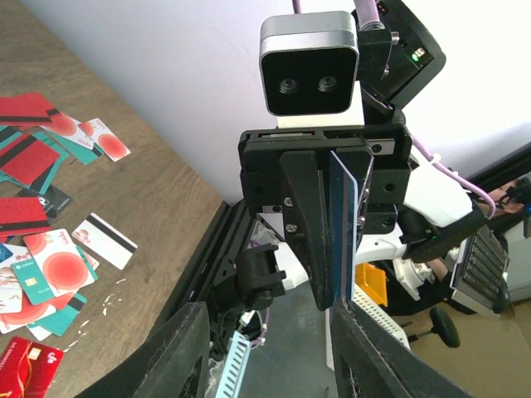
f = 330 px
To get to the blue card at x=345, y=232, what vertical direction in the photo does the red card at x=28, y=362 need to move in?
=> up
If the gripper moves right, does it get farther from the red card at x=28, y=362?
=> yes
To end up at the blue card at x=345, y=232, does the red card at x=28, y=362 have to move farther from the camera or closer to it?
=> closer
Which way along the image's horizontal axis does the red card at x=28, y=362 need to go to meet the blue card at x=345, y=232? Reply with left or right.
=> right
